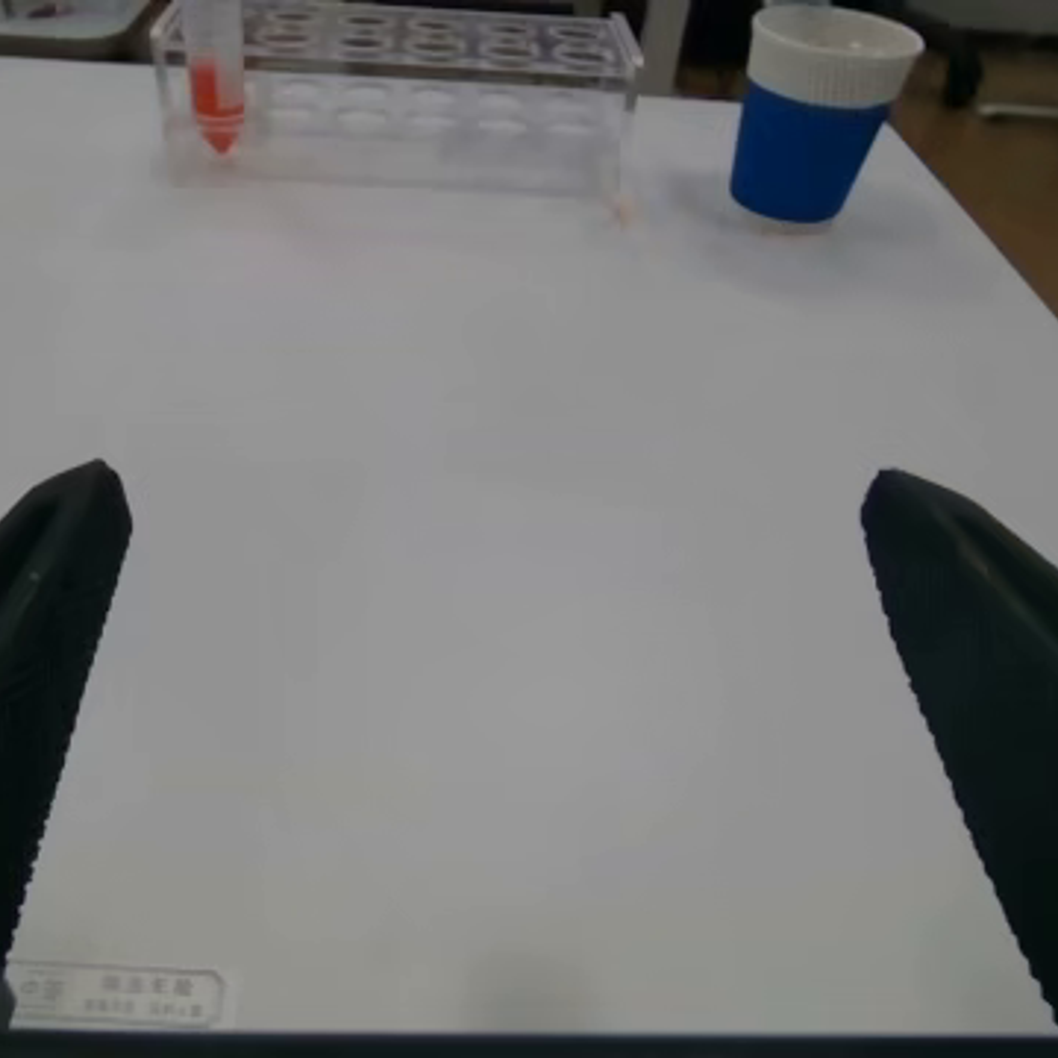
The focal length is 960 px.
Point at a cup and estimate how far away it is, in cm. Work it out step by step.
Pixel: (833, 57)
Edges: (741, 107), (881, 127)
Apparent size = sqrt((881 - 741)^2 + (127 - 107)^2) = 141 px
Actual size: about 6.6 cm
Depth = focal length * actual size / apparent size = 960 * 6.6 / 141 = 44.9 cm
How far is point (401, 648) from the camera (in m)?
0.287
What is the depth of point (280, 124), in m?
0.503
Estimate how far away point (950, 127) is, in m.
2.617
